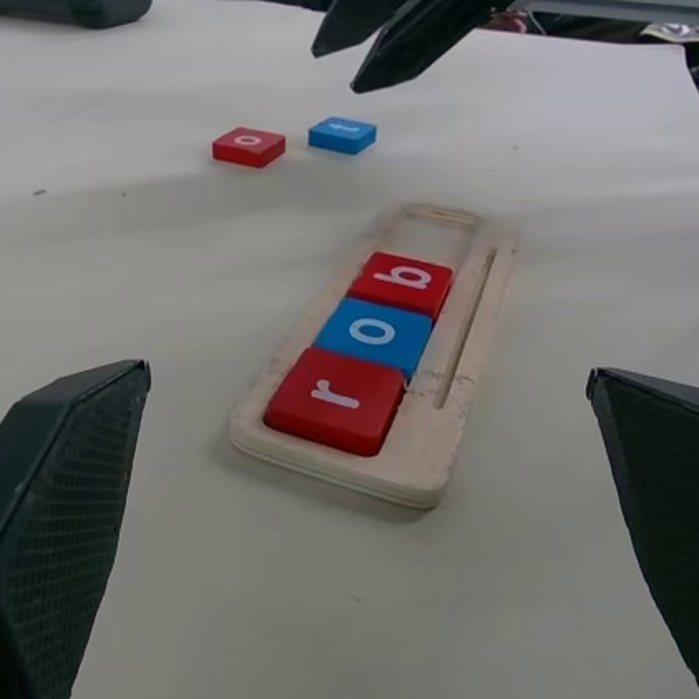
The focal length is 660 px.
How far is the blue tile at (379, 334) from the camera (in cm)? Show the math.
Physical size ≈ 3.3 cm
Edge pixels: (333, 317), (423, 351)
Size in the image = √((423 - 333)² + (351 - 317)²) = 96 px
Distance = focal length × physical size / size in the image = 660 × 3.3 / 96 = 22.7 cm
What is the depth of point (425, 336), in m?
0.22
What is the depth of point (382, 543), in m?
0.16
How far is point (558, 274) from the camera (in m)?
0.27
